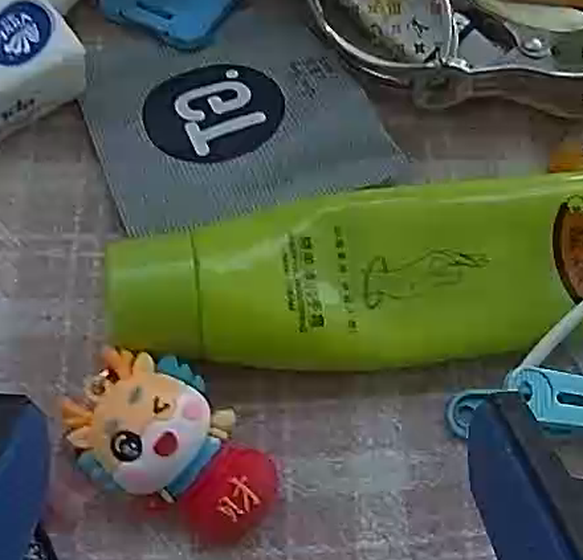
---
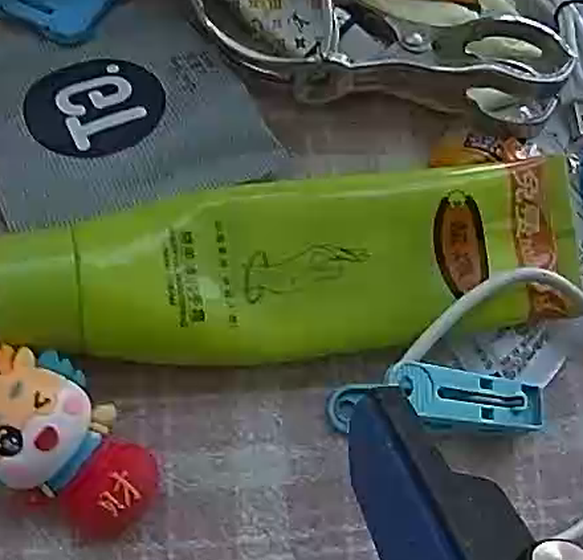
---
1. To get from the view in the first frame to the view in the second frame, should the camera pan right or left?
right
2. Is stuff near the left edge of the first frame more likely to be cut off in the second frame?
yes
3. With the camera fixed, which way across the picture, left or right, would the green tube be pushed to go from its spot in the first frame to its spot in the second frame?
left
